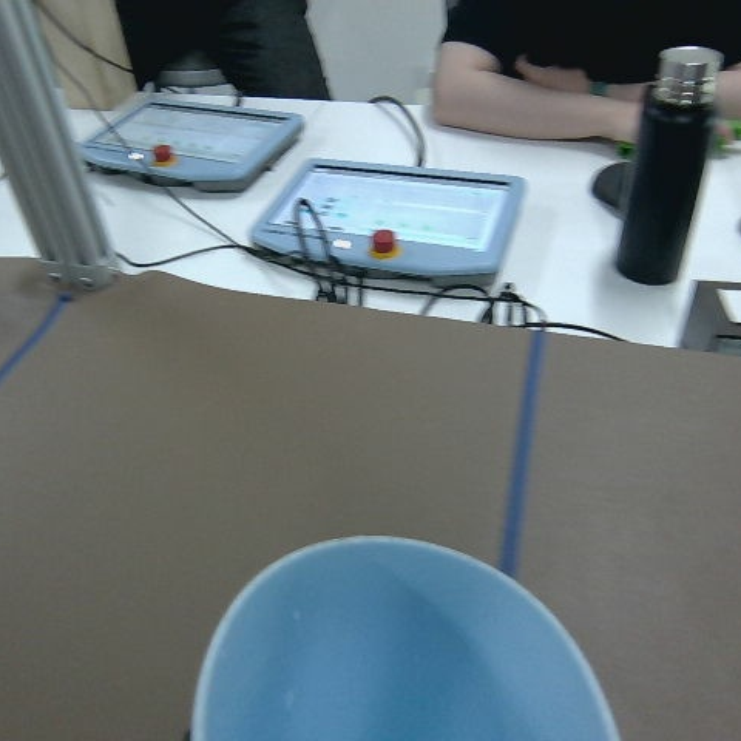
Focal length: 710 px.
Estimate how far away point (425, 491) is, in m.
0.449
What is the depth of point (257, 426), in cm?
50.4
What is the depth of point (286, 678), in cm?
17.9
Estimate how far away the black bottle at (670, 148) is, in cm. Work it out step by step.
Actual span ~ 22.8 cm
Endpoints: (641, 281), (694, 46)
Apparent span = sqrt((694 - 641)**2 + (281 - 46)**2) = 241 px
Depth = focal length * actual span / apparent span = 710 * 22.8 / 241 = 67.2 cm
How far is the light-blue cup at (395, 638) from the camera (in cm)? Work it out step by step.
Actual span ~ 8.5 cm
Endpoints: (213, 638), (570, 638)
Apparent span = 570 - 213 = 357 px
Depth = focal length * actual span / apparent span = 710 * 8.5 / 357 = 16.9 cm
